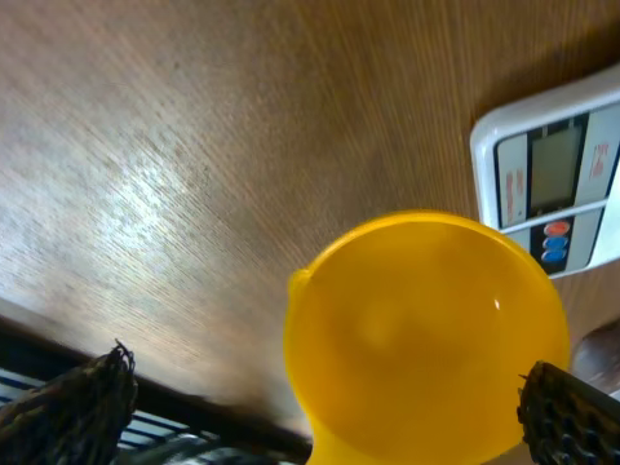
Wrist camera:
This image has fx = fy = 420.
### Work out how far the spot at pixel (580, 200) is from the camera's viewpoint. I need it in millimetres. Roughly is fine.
208 mm

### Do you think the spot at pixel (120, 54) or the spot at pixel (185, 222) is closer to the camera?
The spot at pixel (120, 54)

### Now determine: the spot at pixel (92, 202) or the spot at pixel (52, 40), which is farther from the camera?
The spot at pixel (92, 202)

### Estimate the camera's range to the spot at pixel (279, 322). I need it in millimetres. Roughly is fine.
284 mm

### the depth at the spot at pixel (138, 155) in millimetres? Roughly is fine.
164 mm

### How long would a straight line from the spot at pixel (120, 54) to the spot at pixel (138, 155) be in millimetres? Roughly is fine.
40 mm

